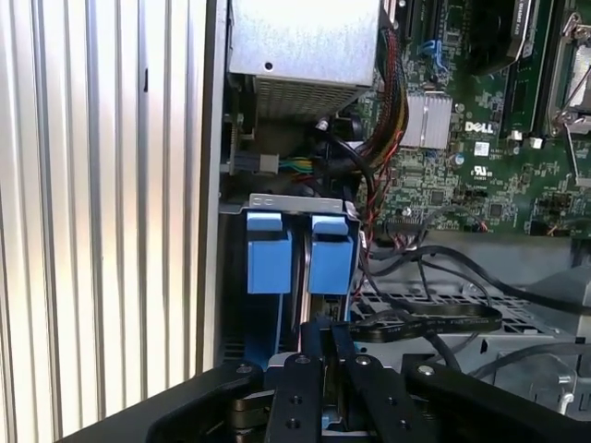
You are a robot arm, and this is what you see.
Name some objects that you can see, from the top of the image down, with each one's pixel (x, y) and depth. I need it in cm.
- black cooling fan: [499, 29], 25.2 cm
- blue cable: [432, 48], 29.2 cm
- silver heatsink: [307, 60], 15.5 cm
- silver heatsink: [429, 114], 30.3 cm
- multicolored wire bundle: [393, 118], 24.1 cm
- multicolored wire bundle: [303, 165], 24.6 cm
- green motherboard: [522, 188], 33.2 cm
- black cable: [431, 217], 32.1 cm
- black cable: [389, 253], 31.9 cm
- black cable: [561, 349], 22.3 cm

